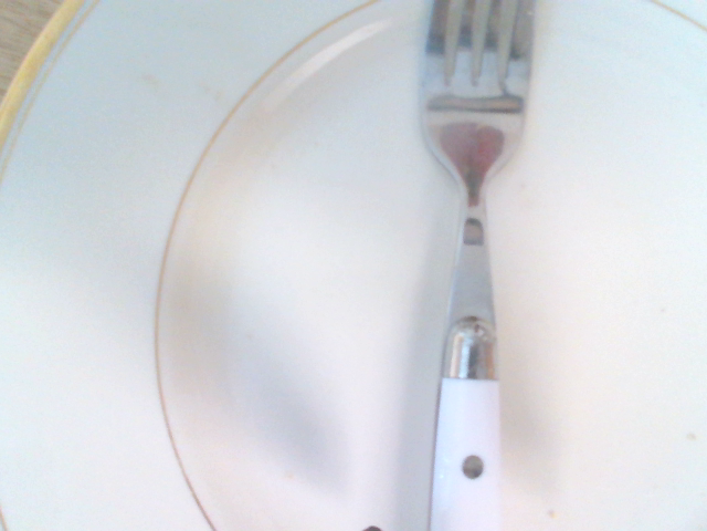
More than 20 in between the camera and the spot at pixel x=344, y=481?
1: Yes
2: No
2: No

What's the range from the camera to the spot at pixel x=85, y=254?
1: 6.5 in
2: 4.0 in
1: 6.5 in

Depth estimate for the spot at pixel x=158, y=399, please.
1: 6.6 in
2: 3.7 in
1: 6.6 in

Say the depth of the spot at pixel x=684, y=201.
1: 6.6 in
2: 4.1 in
1: 6.6 in

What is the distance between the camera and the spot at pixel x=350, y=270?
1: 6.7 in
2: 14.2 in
1: 6.7 in

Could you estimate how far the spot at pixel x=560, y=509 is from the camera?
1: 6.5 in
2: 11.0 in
1: 6.5 in

